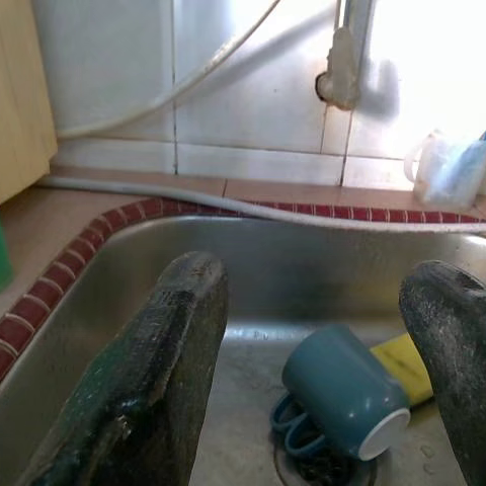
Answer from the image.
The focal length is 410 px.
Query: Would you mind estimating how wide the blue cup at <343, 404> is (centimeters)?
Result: 10 cm
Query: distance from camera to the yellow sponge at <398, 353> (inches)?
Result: 16 in
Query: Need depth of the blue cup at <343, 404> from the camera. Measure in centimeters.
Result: 32 cm
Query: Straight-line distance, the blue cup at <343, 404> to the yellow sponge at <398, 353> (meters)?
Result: 0.12 m
